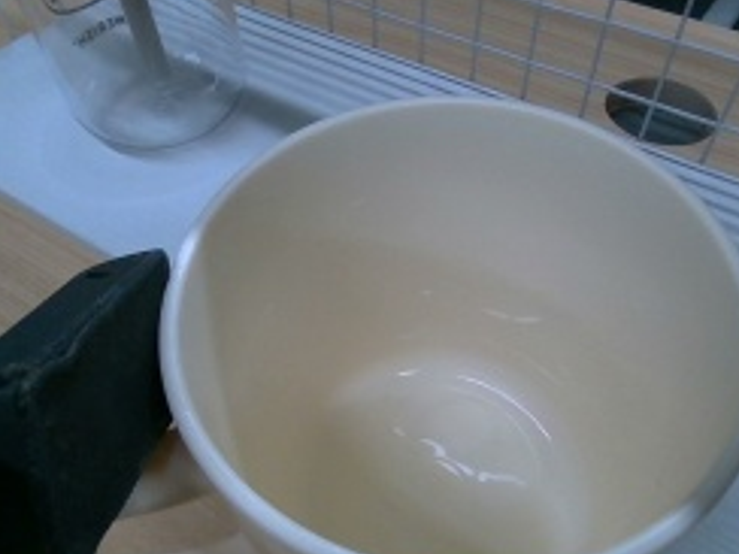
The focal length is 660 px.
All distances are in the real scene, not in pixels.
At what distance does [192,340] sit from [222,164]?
0.587 feet

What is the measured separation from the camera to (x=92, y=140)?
270 mm

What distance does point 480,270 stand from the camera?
0.14 metres

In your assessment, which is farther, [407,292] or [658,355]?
[407,292]

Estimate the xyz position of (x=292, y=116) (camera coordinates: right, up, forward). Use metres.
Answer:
(-0.032, 0.067, 0.273)

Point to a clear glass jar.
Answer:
(131,40)

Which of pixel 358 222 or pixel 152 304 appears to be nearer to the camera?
pixel 152 304

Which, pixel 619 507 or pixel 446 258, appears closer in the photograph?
pixel 619 507

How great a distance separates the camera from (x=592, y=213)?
112 millimetres

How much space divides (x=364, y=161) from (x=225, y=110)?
0.17m

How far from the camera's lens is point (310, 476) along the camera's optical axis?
0.13m

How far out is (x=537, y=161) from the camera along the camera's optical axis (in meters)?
0.11

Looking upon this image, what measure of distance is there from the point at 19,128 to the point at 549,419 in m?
0.25

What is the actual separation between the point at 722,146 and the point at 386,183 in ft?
0.71

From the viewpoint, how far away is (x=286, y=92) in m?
0.28

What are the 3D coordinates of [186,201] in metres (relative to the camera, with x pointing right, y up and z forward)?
(-0.067, 0.028, 0.246)

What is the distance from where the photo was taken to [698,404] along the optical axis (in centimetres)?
9.1

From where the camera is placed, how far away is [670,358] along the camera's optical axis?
0.10 m

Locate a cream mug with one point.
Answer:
[458, 358]
